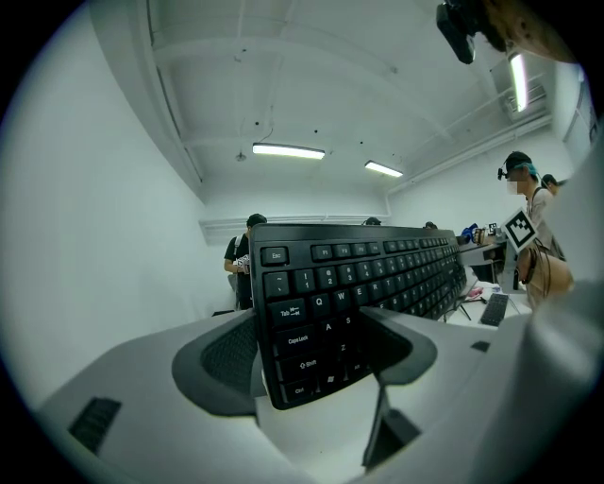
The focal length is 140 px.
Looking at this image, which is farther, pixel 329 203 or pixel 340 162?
pixel 329 203

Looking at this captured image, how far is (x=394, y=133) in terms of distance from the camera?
2.104 metres

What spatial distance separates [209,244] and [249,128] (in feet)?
8.024

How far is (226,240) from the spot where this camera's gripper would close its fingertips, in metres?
3.285

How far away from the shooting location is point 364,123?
198.2 centimetres

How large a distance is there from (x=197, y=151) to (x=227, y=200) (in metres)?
1.255

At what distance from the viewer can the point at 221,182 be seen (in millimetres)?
3020

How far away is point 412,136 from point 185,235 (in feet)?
14.871

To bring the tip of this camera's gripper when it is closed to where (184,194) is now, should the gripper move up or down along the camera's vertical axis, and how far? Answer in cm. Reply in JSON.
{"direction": "up", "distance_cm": 75.9}

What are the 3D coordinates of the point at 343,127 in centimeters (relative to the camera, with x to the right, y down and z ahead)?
(73.9, -201.3, 208.8)

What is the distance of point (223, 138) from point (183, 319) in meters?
2.941

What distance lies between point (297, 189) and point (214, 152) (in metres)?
2.146

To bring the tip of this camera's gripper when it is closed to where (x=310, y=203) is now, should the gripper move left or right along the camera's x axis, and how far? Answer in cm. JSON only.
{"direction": "right", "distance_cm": 19.0}

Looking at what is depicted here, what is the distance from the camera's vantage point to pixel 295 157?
2750 millimetres

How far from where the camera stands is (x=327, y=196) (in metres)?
3.887

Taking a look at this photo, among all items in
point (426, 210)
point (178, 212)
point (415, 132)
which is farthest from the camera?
point (426, 210)

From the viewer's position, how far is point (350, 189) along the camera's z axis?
3.882m

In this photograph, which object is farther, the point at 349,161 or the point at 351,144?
the point at 349,161

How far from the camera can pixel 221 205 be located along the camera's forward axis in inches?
117.17

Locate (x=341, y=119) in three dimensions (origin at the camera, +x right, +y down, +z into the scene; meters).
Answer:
(0.656, -2.050, 1.945)

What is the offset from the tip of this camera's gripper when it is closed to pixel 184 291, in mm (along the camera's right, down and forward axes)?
(-1644, 665, 1457)

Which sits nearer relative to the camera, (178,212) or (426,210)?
(178,212)

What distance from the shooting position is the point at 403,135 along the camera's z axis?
2.107 m

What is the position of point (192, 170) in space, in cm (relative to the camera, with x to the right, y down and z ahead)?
(-207.3, -131.1, 213.3)

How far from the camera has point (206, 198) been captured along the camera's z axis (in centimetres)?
284.5

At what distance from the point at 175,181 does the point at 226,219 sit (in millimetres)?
1529

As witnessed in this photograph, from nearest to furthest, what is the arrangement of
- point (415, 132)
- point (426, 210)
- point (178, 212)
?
1. point (178, 212)
2. point (415, 132)
3. point (426, 210)
